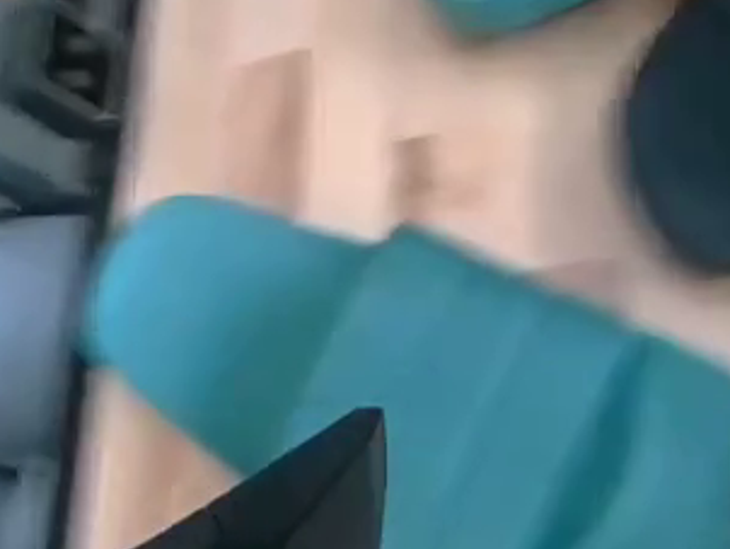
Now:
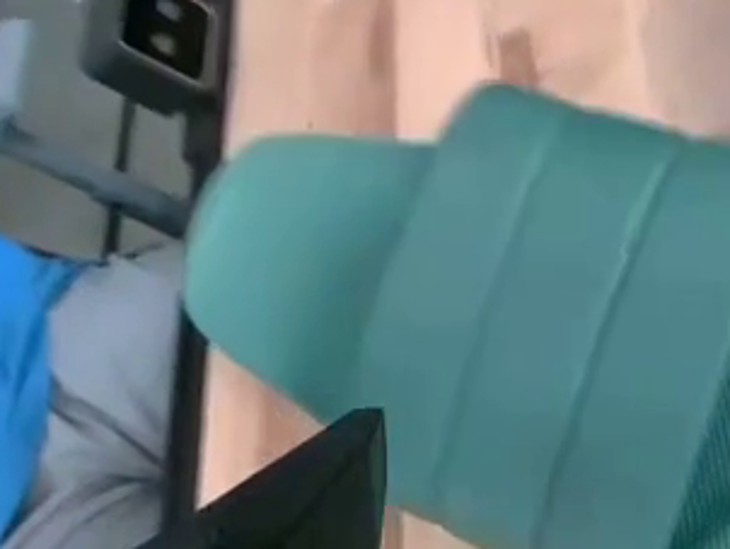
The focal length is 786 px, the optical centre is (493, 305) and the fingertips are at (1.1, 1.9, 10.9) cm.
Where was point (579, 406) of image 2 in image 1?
[458, 484]
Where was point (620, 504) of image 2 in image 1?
out of view
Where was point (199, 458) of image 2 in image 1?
[84, 480]
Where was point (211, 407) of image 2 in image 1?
[108, 434]
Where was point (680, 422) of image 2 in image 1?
[528, 502]
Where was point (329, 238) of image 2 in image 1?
[244, 303]
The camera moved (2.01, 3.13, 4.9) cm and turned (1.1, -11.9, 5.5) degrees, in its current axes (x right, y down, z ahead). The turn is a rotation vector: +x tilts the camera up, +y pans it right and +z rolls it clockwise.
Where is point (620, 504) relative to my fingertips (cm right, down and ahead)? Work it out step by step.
Match in image 1: out of view, so can't triangulate
Depth ≈ 15.1 cm
Right of the camera = (x − centre x) × depth / focal length = (620 − 493) × 15.1 / 786 = 2.4 cm
Down from the camera = (y − centre y) × depth / focal length = (504 − 305) × 15.1 / 786 = 3.8 cm
From the fingertips = (right, down, depth) − fingertips = (2.4, 3.8, 15.1) − (1.1, 1.9, 10.9) = (1.3, 1.9, 4.2) cm
Would closing now pinch that exact spot? no
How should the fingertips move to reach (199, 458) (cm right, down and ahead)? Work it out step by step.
Match in image 1: (84, 480)
Lens distortion: small
With the camera's turn undone = (84, 480) rotated by (-1.1, 11.9, -5.5) degrees = (289, 510)
Shift in x = 289 − 199 = 90 px
Pixels from centre = 289 − 493 = -204 px
Depth = (focal length × move right − pixels from centre × move ahead) / shift = (786 × 2.01 − (-204) × 4.9) / 90 = (1579.86 − (-999.6)) / 90 = 2579.46 / 90 = 28.7 cm
Right of the camera = (x − centre x) × depth / focal length = (199 − 493) × 28.7 / 786 = -10.7 cm
Down from the camera = (y − centre y) × depth / focal length = (458 − 305) × 28.7 / 786 = 5.6 cm
From the fingertips = (right, down, depth) − fingertips = (-10.7, 5.6, 28.7) − (1.1, 1.9, 10.9) = (-11.8, 3.7, 17.8) cm
Would closing now pinch that exact spot? no
